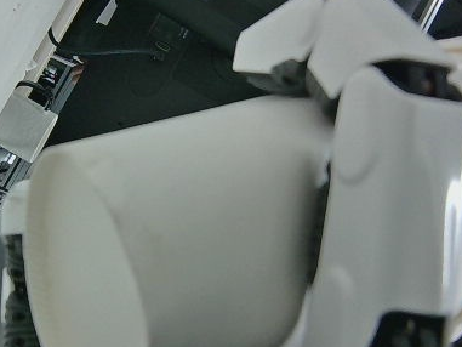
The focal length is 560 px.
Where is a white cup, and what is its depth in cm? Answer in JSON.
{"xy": [169, 232], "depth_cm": 9.8}
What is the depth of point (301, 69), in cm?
11.2
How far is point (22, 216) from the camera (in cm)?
15.2
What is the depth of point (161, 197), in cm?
10.1
